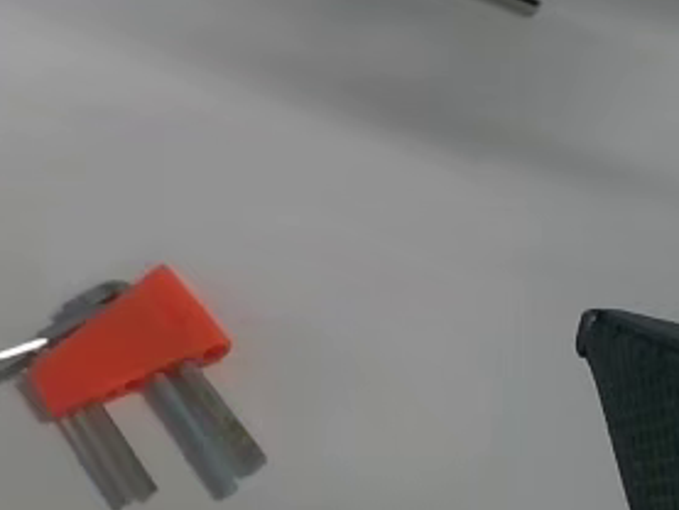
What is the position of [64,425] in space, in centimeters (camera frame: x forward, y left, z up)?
(23.0, 6.7, -4.2)

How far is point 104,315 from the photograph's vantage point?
0.246 m

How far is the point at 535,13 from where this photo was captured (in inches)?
13.94

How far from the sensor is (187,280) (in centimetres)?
26.2

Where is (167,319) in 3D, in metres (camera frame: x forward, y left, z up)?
(0.247, 0.044, -0.017)

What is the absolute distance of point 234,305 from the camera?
259mm

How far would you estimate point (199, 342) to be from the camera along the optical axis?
244 millimetres

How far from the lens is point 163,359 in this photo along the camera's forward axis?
24.1 centimetres

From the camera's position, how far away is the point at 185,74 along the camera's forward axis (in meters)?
0.317

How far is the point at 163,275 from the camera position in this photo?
0.253 metres

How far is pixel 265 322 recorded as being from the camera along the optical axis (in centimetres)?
25.7
